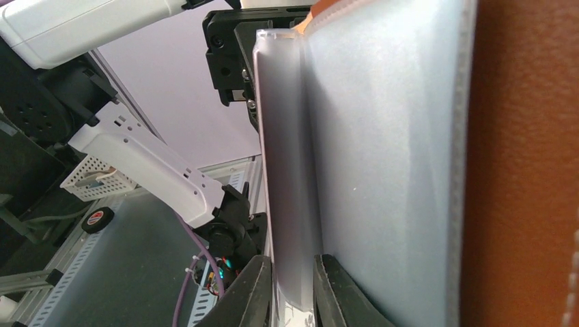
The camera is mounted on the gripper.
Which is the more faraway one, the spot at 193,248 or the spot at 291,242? the spot at 193,248
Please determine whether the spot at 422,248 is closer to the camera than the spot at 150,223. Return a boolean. true
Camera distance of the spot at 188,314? 48.9 centimeters
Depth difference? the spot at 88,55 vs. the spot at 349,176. 26.0 centimeters
